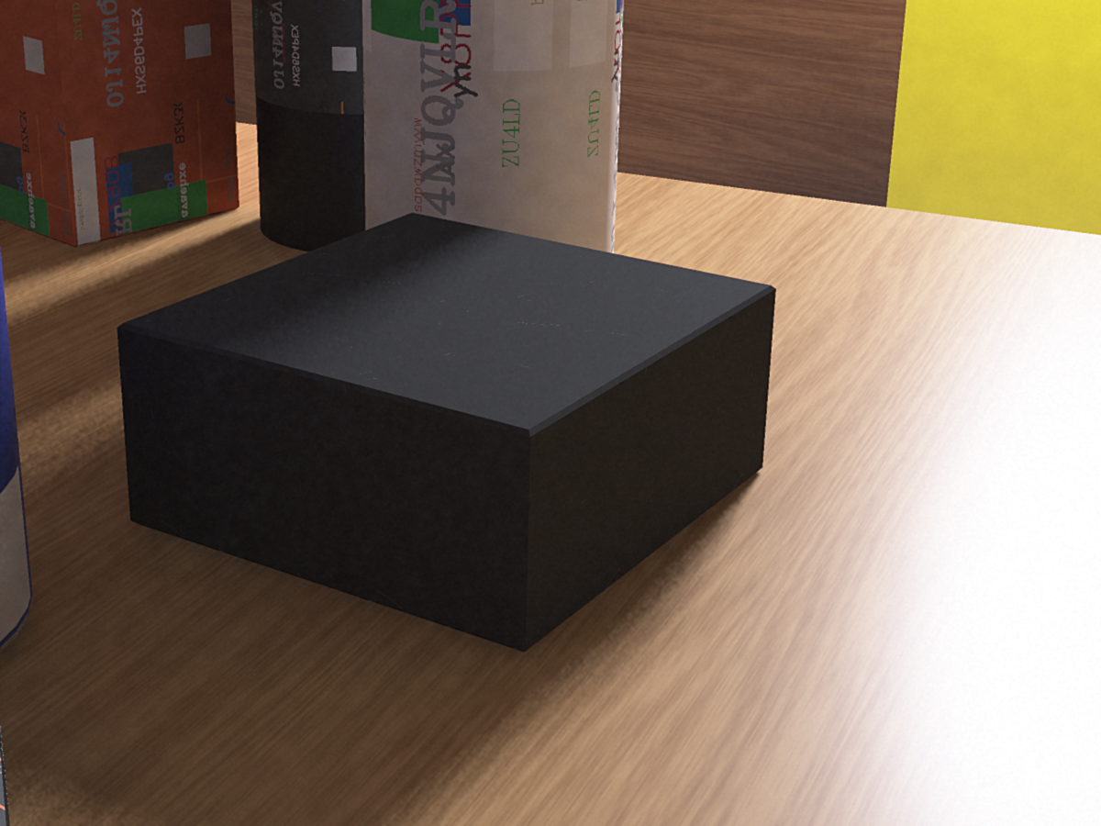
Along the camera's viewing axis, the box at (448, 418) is 29.6 cm out.
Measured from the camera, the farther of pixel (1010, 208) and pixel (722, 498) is pixel (1010, 208).
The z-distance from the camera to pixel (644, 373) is 31.9 cm.
